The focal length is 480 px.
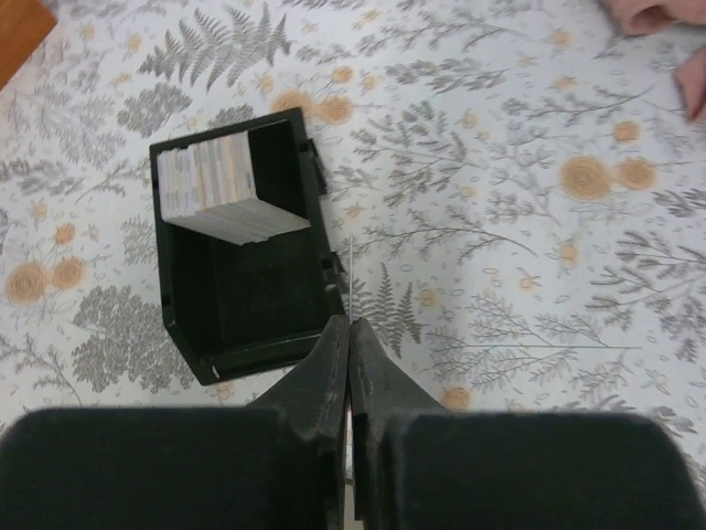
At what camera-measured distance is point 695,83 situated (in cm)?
39.3

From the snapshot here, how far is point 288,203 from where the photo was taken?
1.194 feet

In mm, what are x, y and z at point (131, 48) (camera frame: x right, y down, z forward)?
(-225, -220, 483)

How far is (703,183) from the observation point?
0.38m

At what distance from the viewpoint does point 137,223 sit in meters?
0.43

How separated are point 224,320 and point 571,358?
272 mm

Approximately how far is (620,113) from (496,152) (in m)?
0.11

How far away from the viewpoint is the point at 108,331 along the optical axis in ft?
1.33

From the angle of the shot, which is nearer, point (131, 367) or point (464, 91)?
point (131, 367)

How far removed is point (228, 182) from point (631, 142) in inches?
12.83

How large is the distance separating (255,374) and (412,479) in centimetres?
36.2

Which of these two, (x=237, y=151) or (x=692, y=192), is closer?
(x=237, y=151)

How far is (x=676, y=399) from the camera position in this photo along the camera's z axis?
338 mm

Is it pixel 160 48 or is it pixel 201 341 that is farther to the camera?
pixel 160 48

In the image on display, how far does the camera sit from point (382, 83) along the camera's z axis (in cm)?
43.7

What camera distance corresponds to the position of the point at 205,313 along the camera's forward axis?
36.5 centimetres

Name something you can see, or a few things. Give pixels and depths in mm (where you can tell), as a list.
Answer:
- open black box [245,353]: 341 mm
- thin white card [351,277]

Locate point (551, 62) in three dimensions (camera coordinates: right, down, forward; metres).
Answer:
(0.175, -0.179, 0.422)
